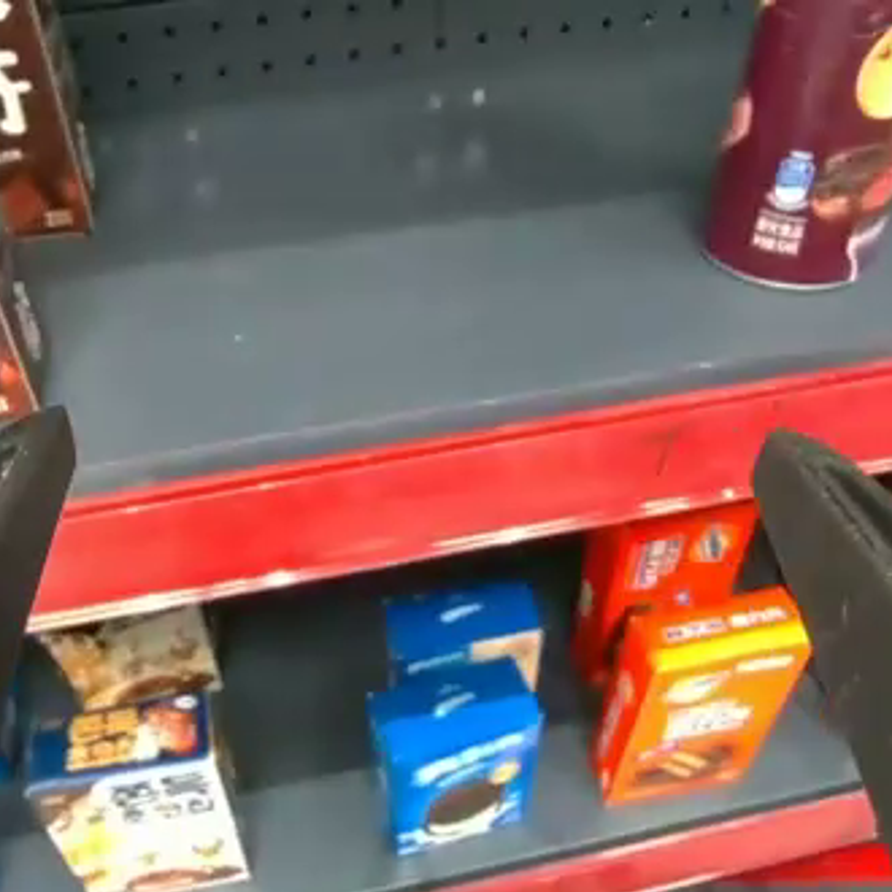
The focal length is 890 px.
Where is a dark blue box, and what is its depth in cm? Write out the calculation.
Position in the image: (455, 720)
Edge pixels: (381, 769), (535, 740)
Size in the image = √((535 - 381)² + (769 - 740)²) = 157 px
Physical size ≈ 9.8 cm
Distance from the camera = focal length · physical size / size in the image = 890 · 9.8 / 157 = 55.6 cm
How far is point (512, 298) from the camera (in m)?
0.342
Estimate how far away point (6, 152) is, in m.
0.360
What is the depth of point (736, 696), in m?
0.544
